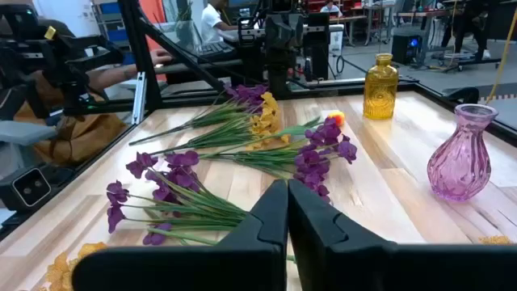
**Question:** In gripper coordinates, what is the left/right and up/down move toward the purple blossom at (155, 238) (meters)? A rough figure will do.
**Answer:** It's 0.13 meters to the left and 0.15 meters down.

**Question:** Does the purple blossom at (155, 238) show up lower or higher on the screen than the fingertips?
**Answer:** In the image, the purple blossom at (155, 238) appears lower than the fingertips.

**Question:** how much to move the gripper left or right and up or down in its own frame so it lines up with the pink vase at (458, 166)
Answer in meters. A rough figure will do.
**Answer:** The in-plane displacement from the gripper axis to the pink vase at (458, 166) amounts to 0.21 meters to the right and 0.07 meters down.

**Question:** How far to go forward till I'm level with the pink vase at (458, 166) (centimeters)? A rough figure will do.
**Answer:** About 17 centimeters along the axis.

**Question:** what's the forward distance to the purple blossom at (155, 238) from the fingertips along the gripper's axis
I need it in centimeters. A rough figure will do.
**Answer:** 15 centimeters more.

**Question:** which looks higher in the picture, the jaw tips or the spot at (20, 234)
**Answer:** The jaw tips are higher in the picture.

